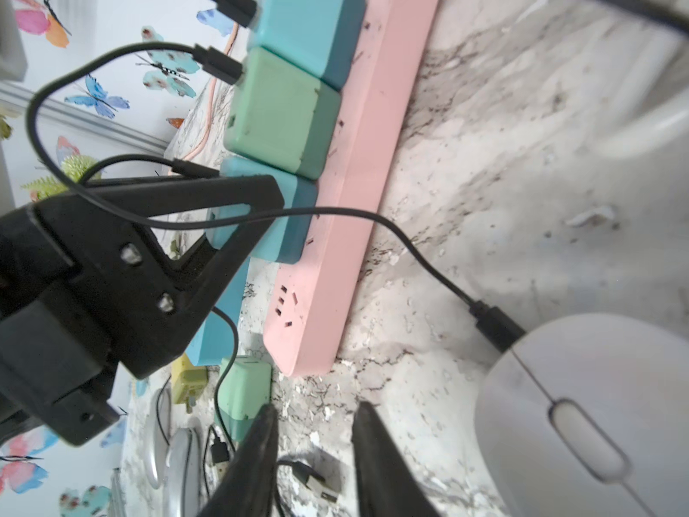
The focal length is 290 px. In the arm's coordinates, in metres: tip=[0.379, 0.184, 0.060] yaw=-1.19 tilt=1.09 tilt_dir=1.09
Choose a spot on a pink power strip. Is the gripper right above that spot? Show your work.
Pink power strip: pixel (371, 147)
Going straight down, the gripper lands at: (403, 403)
Offset right in the picture ≈ 0.009 m (as if seen from straight overhead; perspective puts the point's pixel left of the landing spot)
Offset up in the picture ≈ 0.105 m
Picture right, in the arm's axes = (cos(yaw), sin(yaw)) = (cos(-1.19), sin(-1.19)) = (0.372, -0.928)
Picture up, in the arm's axes = (-sin(yaw), cos(yaw)) = (0.928, 0.372)
Move = offset right × picture right + offset up × picture up = 0.009 × (0.372, -0.928) + 0.105 × (0.928, 0.372) = (0.101, 0.031) m
Target = tip + move = (0.379, 0.184) + (0.101, 0.031) = (0.480, 0.215) m
Distance to move = √(0.101² + 0.031²) = 0.106 m
Lined up (within 0.02 m)? 0.106 ≥ 0.02, so no
